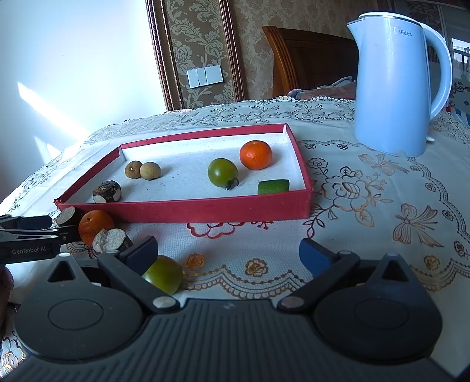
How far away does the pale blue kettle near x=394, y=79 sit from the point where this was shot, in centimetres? 22.7 centimetres
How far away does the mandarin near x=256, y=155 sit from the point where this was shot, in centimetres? 27.0 centimetres
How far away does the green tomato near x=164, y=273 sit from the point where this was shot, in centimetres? 14.0 centimetres
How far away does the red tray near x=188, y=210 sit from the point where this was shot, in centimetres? 20.5 centimetres
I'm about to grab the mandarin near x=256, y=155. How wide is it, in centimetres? 4.2 centimetres
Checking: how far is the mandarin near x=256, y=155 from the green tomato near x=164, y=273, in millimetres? 182 millimetres
